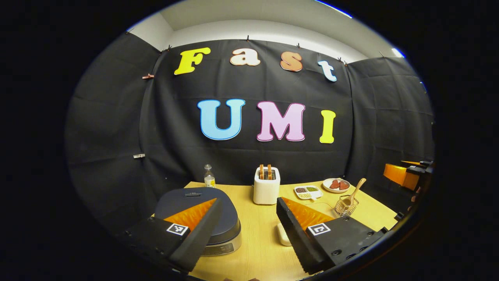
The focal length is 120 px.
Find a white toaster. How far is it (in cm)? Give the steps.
Location: (266, 185)
Opposite edges: (253, 185), (279, 186)
Size in pixels = √((279 - 253)² + (186 - 185)²) = 26 px
Physical size ≈ 11.8 cm
Depth = focal length · physical size / size in pixels = 120 · 11.8 / 26 = 54.5 cm
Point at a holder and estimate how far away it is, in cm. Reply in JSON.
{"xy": [345, 206], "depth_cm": 33.6}
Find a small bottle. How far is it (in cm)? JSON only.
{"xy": [209, 178], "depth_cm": 67.7}
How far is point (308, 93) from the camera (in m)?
0.806
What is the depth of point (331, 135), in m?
0.836
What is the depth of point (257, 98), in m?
0.808
